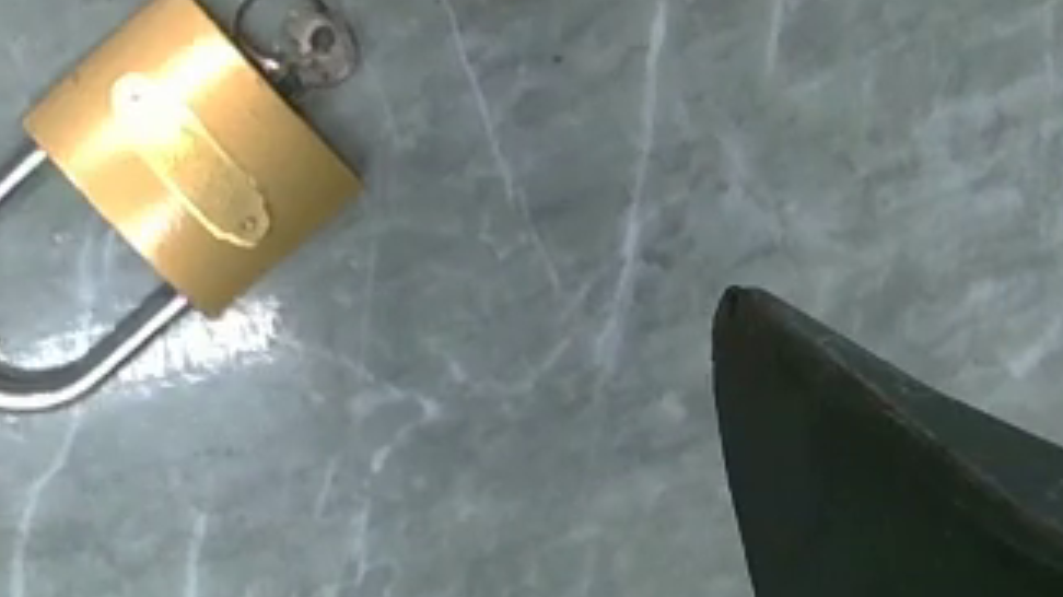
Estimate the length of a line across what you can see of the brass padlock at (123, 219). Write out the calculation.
Actual span: about 6.4 cm
Edges: (29, 112), (206, 314)
Apparent span = sqrt((206 - 29)^2 + (314 - 112)^2) = 269 px
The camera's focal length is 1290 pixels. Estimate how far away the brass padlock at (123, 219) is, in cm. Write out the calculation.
Distance from the camera = focal length * actual span / apparent span = 1290 * 6.4 / 269 = 30.7 cm
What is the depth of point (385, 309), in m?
0.328
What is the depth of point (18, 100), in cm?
31.1
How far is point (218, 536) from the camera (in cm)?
33.4
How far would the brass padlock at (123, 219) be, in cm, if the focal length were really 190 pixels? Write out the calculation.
Distance from the camera = focal length * actual span / apparent span = 190 * 6.4 / 269 = 4.5 cm
